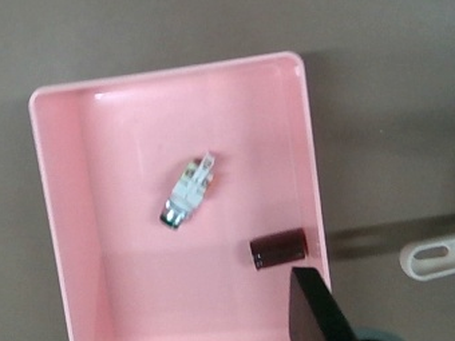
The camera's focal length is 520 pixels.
1. How far left or right, up or down, and forward or back must the fingertips move to reach the bin at (x=134, y=332)?
A: right by 3 centimetres / down by 23 centimetres / forward by 39 centimetres
B: left by 3 centimetres / down by 23 centimetres / forward by 39 centimetres
C: left by 3 centimetres / up by 23 centimetres / forward by 39 centimetres
D: right by 3 centimetres / up by 23 centimetres / forward by 39 centimetres
B
2. Horizontal alignment with the black block at (x=277, y=249) requires moving which way, left or right?
A: left
B: right
B
3. If I'm looking through this camera, how far away is the black block at (x=277, y=249)?
A: 35 centimetres
B: 52 centimetres
C: 24 centimetres
D: 16 centimetres
B
